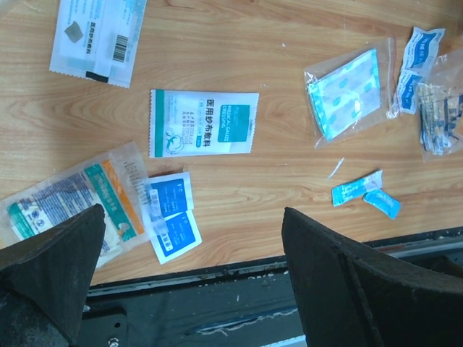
breadth of the white packet at (202, 121): 2.3 inches
